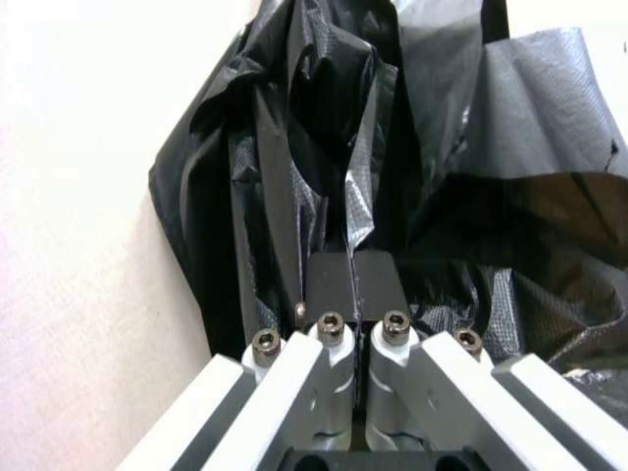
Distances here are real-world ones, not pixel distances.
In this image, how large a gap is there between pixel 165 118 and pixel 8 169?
105 millimetres

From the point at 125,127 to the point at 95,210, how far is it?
0.051m

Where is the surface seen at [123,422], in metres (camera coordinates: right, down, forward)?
(-0.154, 0.113, 0.254)

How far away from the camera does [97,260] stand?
239 mm

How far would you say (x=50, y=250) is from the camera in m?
0.229

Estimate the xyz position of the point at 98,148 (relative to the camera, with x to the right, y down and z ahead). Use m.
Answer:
(-0.159, -0.047, 0.233)

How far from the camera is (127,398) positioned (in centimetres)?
25.3

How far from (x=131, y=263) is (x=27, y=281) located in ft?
0.219

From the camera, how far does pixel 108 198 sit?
0.238m

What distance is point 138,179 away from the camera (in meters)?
0.242

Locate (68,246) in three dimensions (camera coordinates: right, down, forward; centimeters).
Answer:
(-18.1, 0.6, 23.2)

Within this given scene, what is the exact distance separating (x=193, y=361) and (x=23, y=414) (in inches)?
4.68

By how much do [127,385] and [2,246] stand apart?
4.44 inches

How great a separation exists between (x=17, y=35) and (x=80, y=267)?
123 millimetres

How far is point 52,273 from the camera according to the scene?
9.06 inches

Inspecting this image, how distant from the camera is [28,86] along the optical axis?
217mm

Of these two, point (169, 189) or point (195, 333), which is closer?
point (169, 189)

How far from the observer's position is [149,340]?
0.255 m

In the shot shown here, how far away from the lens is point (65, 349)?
9.32 inches
